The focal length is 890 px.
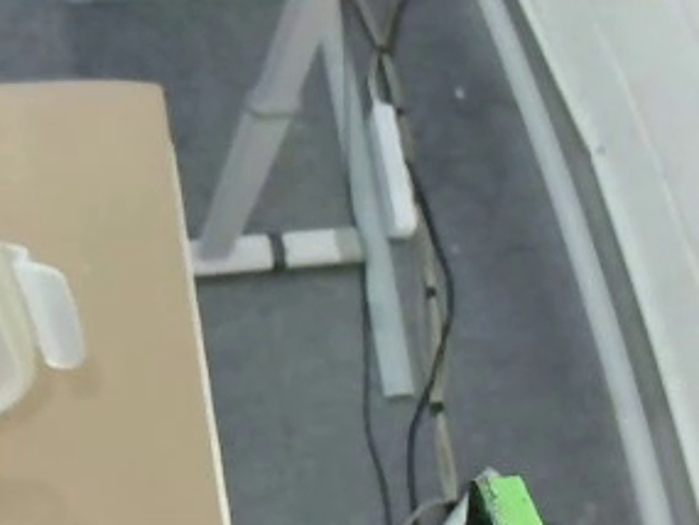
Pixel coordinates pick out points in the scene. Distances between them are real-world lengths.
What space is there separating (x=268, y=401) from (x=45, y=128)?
2.906 ft

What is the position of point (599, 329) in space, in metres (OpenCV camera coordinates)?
(0.429, 0.111, 1.482)

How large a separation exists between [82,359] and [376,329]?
1.009 metres

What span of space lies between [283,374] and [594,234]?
24.20 inches

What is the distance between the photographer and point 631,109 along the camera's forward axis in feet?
4.657

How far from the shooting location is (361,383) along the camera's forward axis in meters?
1.354

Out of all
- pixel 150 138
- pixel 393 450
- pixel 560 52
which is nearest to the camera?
pixel 150 138

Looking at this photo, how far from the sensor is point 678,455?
4.469ft

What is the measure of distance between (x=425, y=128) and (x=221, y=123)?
37.4 centimetres

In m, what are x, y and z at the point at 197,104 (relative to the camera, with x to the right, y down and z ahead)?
(-0.261, -0.277, 1.519)

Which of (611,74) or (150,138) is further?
(611,74)

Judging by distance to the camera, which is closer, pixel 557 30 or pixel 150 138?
pixel 150 138

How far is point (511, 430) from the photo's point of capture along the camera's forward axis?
137.6 centimetres

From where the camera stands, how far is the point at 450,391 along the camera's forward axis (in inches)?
54.37

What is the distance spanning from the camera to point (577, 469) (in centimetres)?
137.5

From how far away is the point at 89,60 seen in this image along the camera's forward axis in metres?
1.506

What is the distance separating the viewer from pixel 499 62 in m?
1.742

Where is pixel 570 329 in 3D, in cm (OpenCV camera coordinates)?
(38.1, 11.2, 150.2)

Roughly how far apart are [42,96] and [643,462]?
1.194 metres

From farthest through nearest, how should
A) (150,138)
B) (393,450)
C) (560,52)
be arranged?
1. (560,52)
2. (393,450)
3. (150,138)

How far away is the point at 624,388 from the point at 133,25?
3.536 ft

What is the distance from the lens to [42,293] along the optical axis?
0.321 metres
